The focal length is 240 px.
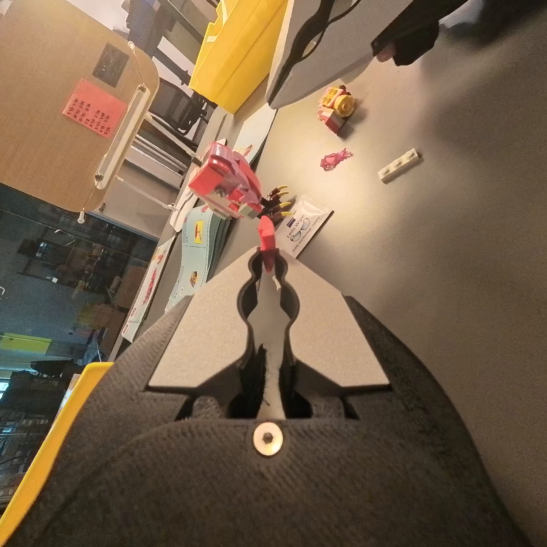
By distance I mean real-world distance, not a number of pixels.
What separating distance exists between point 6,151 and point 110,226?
4016 millimetres

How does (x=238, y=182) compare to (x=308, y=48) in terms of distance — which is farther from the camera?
(x=308, y=48)

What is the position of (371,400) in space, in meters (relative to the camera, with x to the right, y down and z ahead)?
(0.025, 0.032, 0.061)

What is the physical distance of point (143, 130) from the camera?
2.593 m

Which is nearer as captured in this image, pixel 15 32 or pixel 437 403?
pixel 437 403

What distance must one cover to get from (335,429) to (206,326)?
0.049 metres

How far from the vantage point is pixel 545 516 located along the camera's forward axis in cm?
7.4

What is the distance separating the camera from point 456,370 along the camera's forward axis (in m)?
0.102

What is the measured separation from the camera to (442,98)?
0.515 ft

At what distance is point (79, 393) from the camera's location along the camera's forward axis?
0.180 meters

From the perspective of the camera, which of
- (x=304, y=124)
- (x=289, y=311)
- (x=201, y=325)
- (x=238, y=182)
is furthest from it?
(x=304, y=124)

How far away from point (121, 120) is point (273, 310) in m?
0.510

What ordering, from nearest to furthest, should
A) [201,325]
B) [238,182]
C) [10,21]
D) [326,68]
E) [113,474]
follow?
1. [113,474]
2. [201,325]
3. [326,68]
4. [238,182]
5. [10,21]

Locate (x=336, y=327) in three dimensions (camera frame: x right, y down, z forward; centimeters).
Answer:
(2.2, 1.9, 8.2)

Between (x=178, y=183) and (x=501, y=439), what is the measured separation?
4654 millimetres

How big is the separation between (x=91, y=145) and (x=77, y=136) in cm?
2.6

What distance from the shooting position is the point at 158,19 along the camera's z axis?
175.1cm

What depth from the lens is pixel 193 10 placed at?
9.996 ft

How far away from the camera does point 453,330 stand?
0.108 meters

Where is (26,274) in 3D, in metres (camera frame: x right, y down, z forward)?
(-3.756, 0.028, 3.616)

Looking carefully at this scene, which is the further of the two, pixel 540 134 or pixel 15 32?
pixel 15 32

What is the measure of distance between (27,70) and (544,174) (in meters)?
0.693

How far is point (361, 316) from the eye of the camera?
8.7 cm
